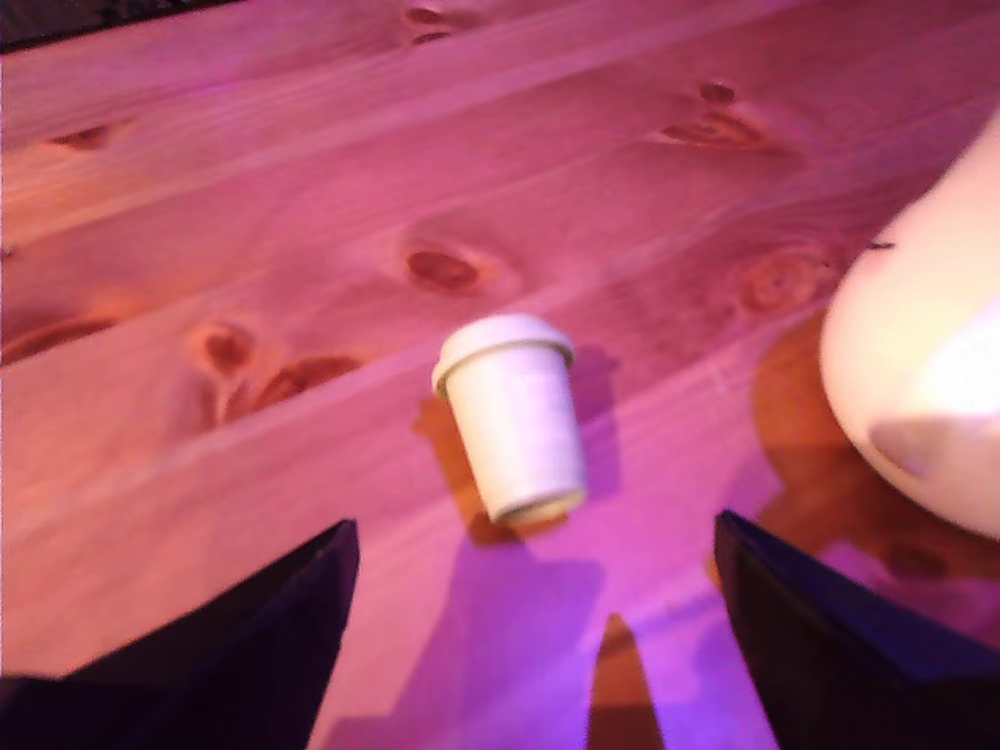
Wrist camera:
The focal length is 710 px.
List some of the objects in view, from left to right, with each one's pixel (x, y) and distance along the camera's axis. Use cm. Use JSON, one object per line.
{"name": "white paper cup", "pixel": [503, 378], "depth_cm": 15.8}
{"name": "white rounded object", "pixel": [910, 342], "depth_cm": 14.6}

